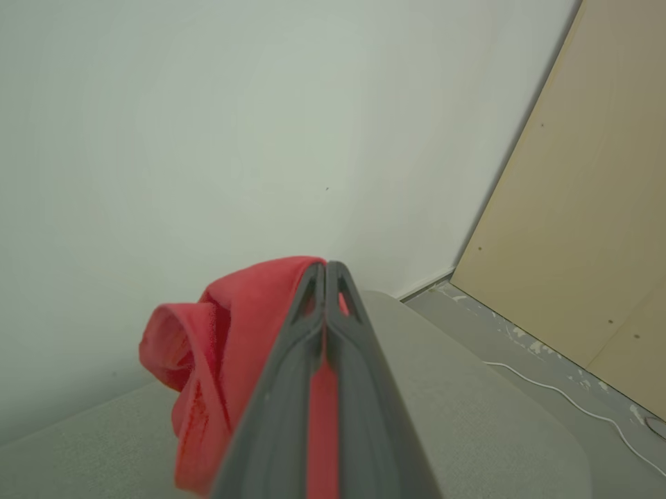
Looking through the camera, the surface at (653, 213) is about 90.0 centimeters away.
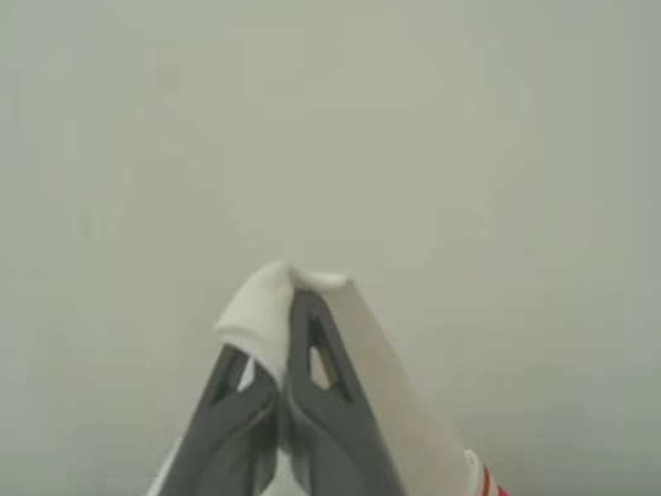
Looking through the camera, the surface at (357, 242) is about 49.6 centimeters away.
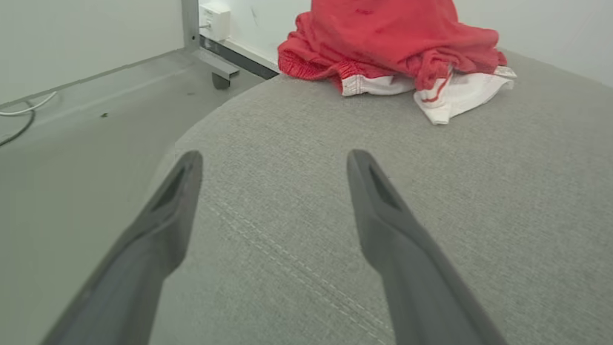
Looking through the camera, the surface at (21, 198) is about 58.1 centimeters away.
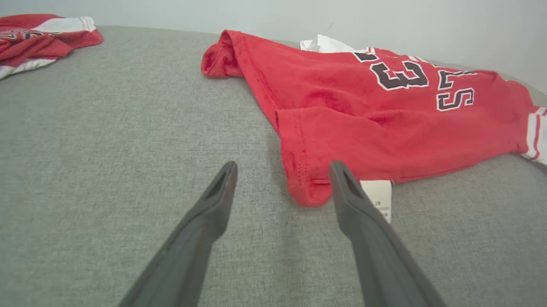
Looking through the camera, the surface at (127, 67) is about 25.2 centimeters away.
